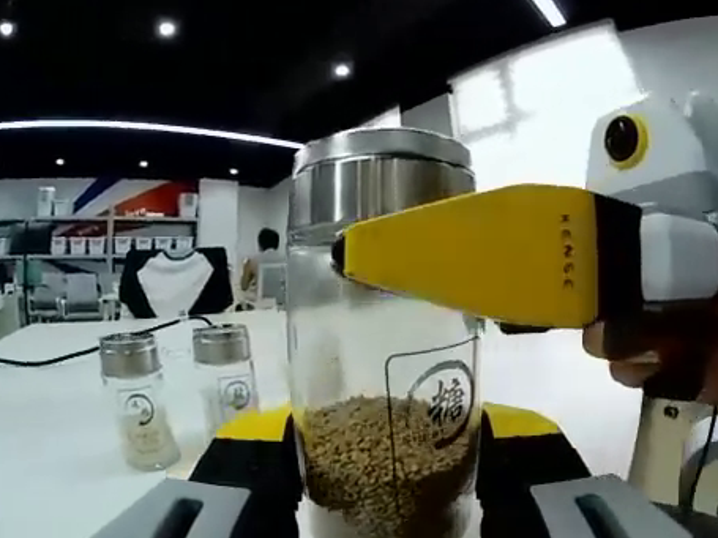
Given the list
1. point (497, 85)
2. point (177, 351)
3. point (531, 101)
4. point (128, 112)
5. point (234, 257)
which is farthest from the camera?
point (234, 257)

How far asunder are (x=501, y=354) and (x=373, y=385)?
1.356 ft

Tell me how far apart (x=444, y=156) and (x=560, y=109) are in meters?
2.610

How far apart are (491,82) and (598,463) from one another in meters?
2.965

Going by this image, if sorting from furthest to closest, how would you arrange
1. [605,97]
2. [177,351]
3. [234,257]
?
[234,257], [605,97], [177,351]

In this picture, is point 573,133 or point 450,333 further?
point 573,133

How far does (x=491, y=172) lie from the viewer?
244.9 cm

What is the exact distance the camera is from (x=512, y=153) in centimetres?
228.7

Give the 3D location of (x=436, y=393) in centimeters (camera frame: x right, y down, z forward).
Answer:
(1.8, 3.0, 7.5)

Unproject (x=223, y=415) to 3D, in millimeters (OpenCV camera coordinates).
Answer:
(-97, 102, 203)

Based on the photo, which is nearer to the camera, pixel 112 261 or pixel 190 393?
pixel 190 393

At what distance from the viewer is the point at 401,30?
7.610ft

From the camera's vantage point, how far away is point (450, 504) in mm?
77

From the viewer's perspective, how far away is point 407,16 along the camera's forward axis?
6.956ft

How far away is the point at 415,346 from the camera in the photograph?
74mm

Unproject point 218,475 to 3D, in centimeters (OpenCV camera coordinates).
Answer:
(-3.7, 5.2, 6.7)

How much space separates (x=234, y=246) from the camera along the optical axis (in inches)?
197.89

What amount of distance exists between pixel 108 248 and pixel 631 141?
5128 millimetres

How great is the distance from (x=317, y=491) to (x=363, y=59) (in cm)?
339.6

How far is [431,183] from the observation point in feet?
0.230

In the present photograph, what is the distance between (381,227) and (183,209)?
5.289m

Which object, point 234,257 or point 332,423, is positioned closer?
point 332,423

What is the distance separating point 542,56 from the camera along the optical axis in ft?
6.378
